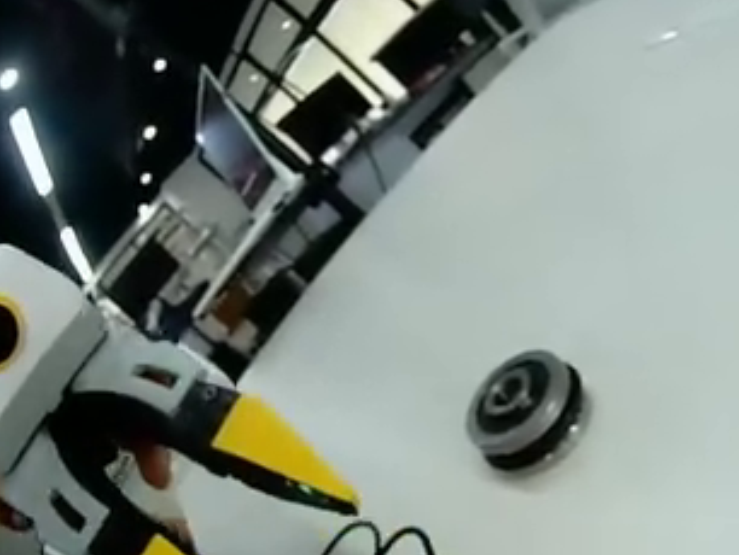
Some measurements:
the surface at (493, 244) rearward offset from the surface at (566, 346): 13.4cm
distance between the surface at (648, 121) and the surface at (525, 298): 16.2cm
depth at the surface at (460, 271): 33.8cm
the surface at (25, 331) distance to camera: 14.9cm
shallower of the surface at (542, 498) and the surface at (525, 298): The surface at (542, 498)
